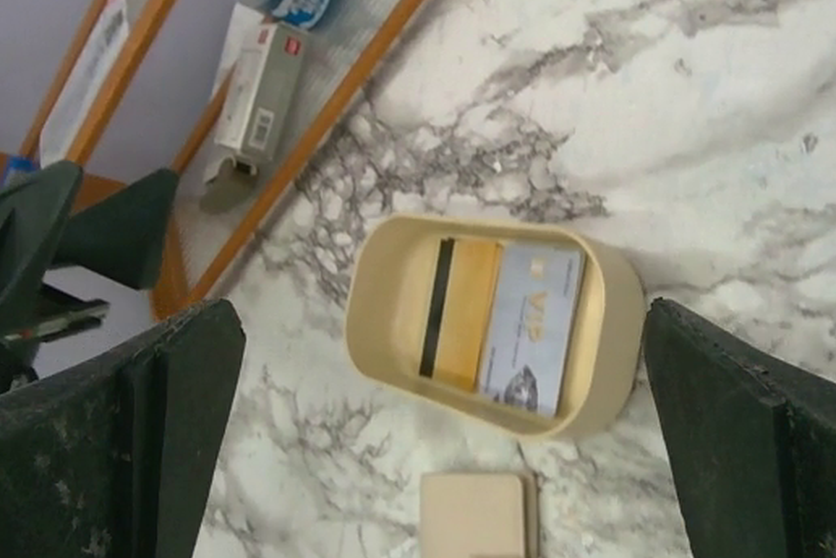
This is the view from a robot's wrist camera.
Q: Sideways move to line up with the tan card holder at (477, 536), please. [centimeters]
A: right by 1.2 centimeters
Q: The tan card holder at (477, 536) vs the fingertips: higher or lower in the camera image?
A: lower
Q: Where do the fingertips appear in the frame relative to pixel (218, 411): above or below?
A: above
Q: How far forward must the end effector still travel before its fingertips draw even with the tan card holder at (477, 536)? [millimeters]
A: around 29 millimeters
